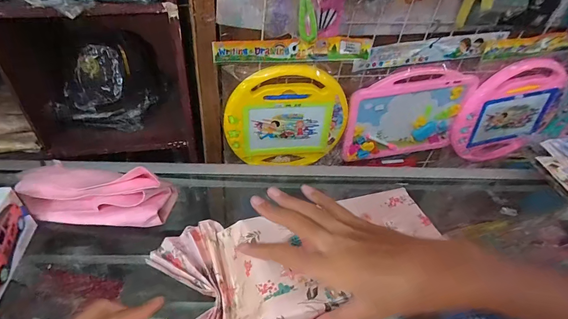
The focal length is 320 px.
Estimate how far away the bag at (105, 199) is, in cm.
44.8
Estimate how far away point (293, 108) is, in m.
0.739
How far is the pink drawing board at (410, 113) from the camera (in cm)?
78.5
